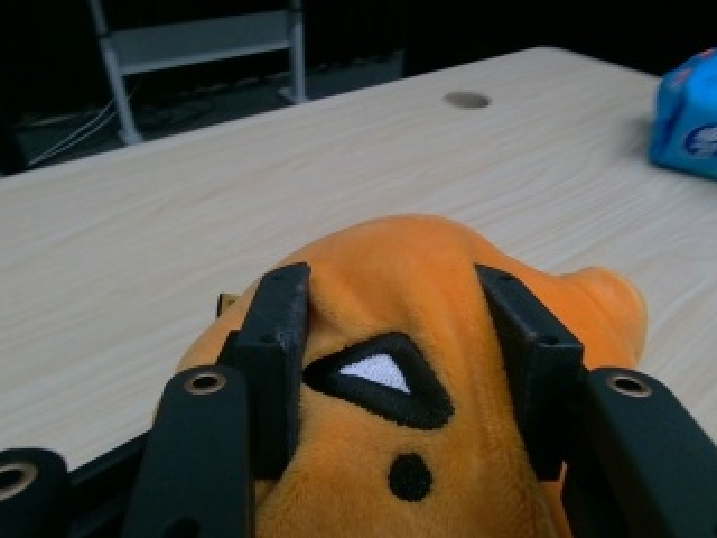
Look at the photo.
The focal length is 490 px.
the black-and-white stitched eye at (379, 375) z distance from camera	8.7 cm
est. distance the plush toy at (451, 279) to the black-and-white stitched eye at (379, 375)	2.4 cm
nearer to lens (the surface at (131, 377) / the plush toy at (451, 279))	the plush toy at (451, 279)
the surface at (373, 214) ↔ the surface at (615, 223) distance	17.2 cm
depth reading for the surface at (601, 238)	33.6 cm
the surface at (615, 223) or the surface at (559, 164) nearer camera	the surface at (615, 223)
